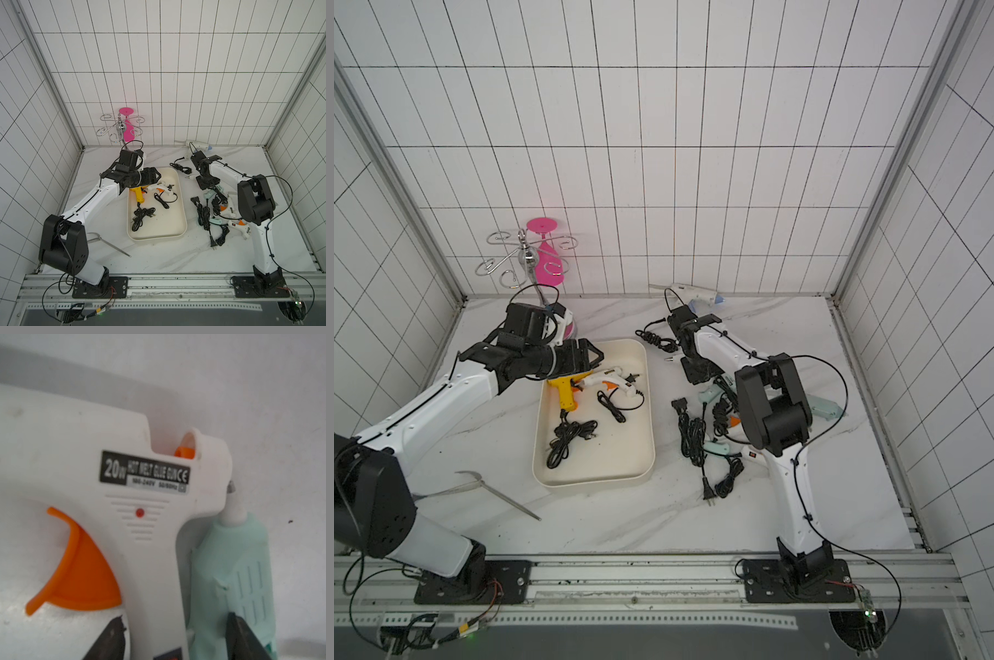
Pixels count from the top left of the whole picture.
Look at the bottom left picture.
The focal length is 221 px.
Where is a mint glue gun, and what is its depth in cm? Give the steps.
Pixel: (241, 552)
Endpoints: (190, 592), (272, 587)
Size in the image = sqrt((272 - 190)**2 + (592 - 587)**2) = 82 px
Physical size ~ 3.7 cm
Depth = focal length * physical size / size in the image = 221 * 3.7 / 82 = 10.0 cm
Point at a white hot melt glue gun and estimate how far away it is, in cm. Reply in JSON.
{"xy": [75, 460], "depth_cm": 6.3}
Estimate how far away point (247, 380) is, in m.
0.097
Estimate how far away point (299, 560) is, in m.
0.135
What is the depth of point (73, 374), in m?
0.075
